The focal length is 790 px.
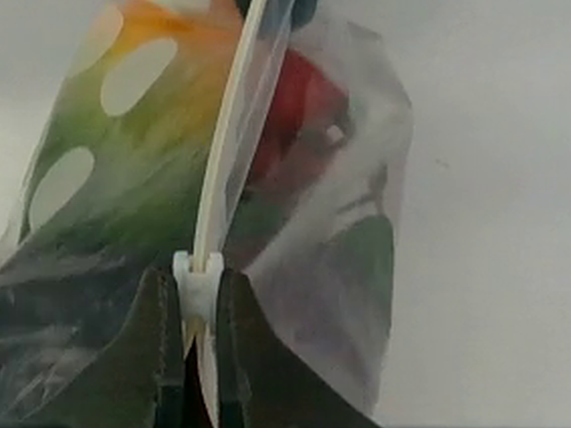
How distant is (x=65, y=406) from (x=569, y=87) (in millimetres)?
422

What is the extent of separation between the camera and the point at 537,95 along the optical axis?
0.45m

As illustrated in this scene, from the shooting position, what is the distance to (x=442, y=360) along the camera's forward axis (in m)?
0.41

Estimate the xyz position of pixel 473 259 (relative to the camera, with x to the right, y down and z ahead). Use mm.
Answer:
(96, 23, 423)

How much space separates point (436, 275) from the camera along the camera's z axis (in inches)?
16.37

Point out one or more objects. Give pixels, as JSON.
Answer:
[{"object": "zipper", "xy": [249, 49]}]

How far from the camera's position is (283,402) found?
8.7cm

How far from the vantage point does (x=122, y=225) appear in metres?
0.19

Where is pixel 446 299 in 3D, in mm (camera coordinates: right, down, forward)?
(81, 43, 415)

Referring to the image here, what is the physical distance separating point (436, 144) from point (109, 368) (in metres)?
0.35

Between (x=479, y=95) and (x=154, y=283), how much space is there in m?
0.34

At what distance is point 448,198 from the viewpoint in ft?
1.39

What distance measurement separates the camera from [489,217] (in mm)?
429

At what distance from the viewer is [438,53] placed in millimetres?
435
